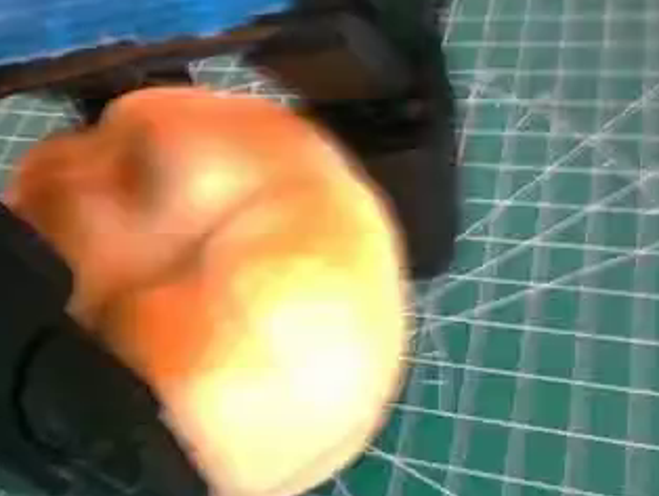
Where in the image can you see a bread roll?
(227, 295)

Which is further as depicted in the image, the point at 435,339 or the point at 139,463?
the point at 435,339

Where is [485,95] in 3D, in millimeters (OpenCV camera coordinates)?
(37, -36, 195)

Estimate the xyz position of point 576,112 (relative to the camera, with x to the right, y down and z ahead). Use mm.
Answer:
(55, -31, 186)

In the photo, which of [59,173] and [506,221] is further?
[506,221]

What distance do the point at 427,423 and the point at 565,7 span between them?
11.3 cm

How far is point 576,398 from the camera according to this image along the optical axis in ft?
0.49

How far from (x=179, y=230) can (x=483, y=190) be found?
9.1 centimetres

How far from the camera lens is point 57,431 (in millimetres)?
88

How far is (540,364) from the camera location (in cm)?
15.5

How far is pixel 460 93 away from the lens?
0.20 metres

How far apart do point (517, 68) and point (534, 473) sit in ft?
0.32

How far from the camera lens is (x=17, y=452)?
86 mm

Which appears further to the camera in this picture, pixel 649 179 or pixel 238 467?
pixel 649 179

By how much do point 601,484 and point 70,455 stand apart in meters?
0.09

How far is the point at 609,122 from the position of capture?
182 millimetres

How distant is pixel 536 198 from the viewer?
17.5 cm

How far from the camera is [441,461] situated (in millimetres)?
149
